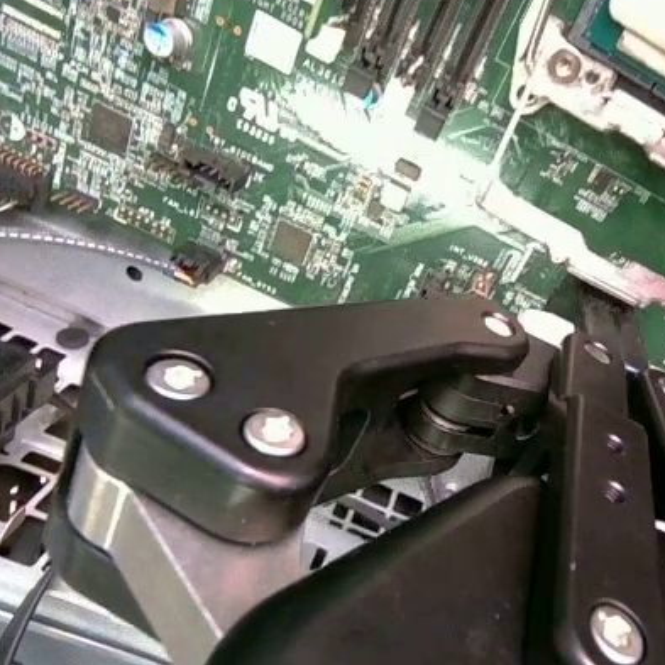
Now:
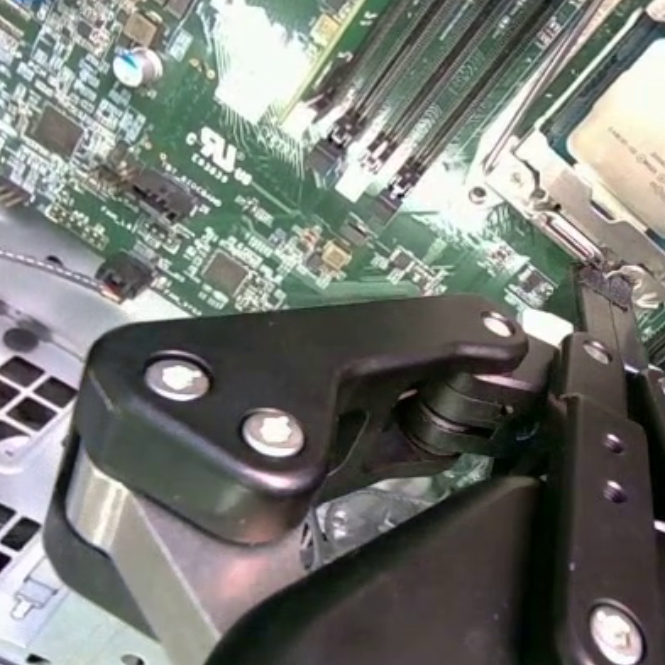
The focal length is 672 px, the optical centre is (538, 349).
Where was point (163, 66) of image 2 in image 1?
[192, 33]
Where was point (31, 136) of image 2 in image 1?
[87, 139]
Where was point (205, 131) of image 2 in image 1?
[244, 92]
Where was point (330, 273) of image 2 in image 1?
[393, 218]
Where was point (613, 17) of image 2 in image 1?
out of view
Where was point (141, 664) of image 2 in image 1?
hidden
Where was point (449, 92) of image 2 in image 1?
out of view
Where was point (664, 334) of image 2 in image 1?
out of view
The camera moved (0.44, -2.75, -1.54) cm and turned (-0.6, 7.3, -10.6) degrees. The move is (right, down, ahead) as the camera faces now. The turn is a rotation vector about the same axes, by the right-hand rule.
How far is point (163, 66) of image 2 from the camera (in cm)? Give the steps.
Same point in image 1: (192, 33)
Lens distortion: small
With the camera's turn undone = (192, 33) rotated by (0.6, -7.3, 10.6) degrees = (146, -70)
Disparity in y = -70 - 66 = -136 px
Pixels from centre = -70 - 349 = -419 px
Depth = (focal length × move down - pixels from centre × move ahead) / disparity = (672 × (-2.75) - (-419) × (-1.54)) / (-136) = (-1848 - 645.26) / (-136) = -2493.26 / (-136) = 18.3 cm
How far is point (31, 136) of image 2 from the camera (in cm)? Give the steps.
Same point in image 1: (87, 139)
Lens distortion: too large to triangulate
Depth ≈ 19.2 cm
